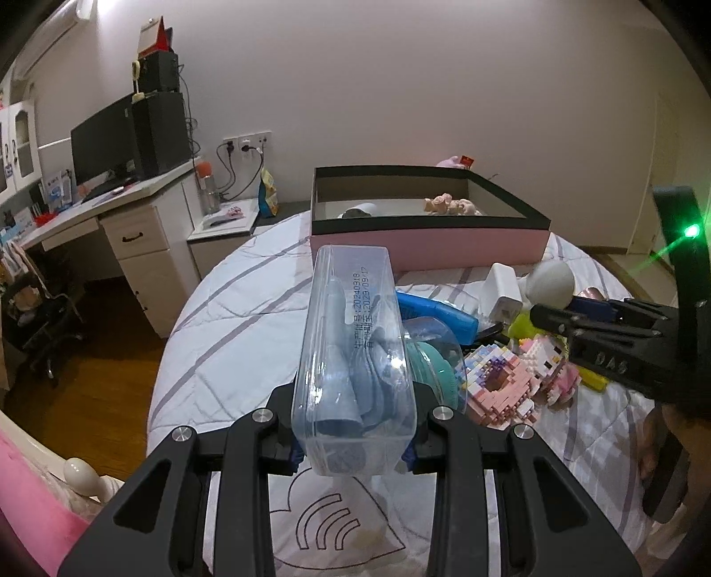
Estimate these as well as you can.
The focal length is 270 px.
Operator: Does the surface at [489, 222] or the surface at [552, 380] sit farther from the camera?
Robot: the surface at [489, 222]
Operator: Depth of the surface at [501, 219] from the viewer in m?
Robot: 0.245 metres
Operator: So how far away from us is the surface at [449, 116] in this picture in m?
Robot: 1.132 metres
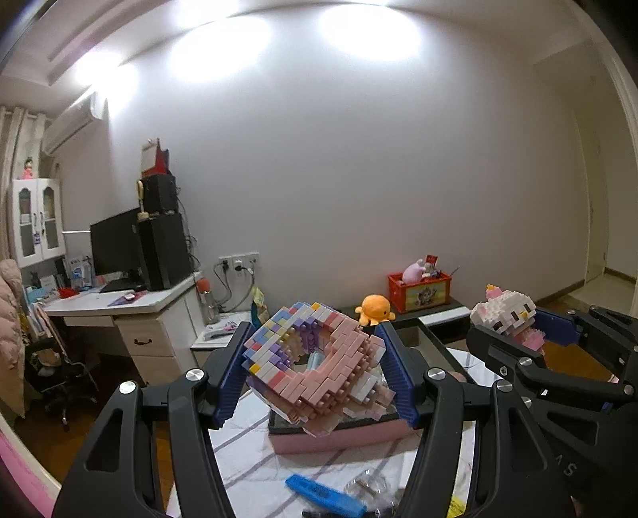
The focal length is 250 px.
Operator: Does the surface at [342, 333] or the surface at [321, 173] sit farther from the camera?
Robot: the surface at [321, 173]
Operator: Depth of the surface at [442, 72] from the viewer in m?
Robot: 1.141 metres
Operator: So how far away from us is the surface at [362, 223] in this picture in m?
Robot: 1.348 metres
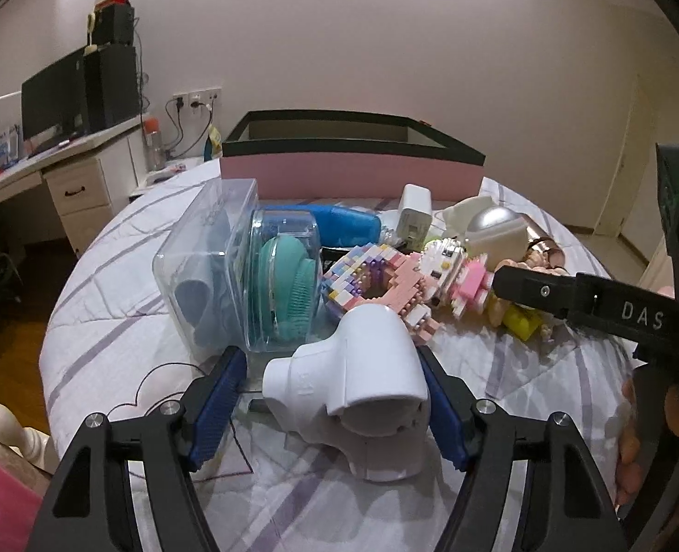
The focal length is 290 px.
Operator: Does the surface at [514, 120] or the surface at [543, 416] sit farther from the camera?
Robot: the surface at [514, 120]
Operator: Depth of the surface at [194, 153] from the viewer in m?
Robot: 1.169 metres
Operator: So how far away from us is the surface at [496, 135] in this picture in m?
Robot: 1.417 metres
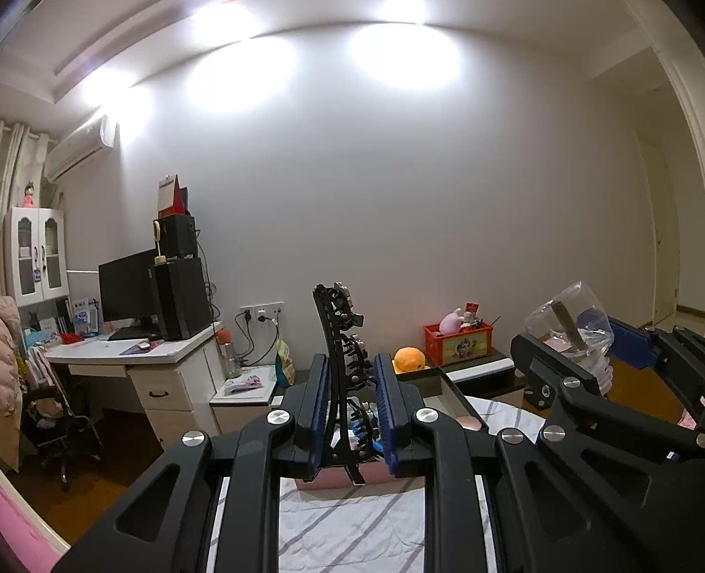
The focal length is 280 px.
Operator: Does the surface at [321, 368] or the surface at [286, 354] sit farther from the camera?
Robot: the surface at [286, 354]
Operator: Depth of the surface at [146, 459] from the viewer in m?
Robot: 1.109 metres
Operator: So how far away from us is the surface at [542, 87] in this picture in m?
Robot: 1.364 metres
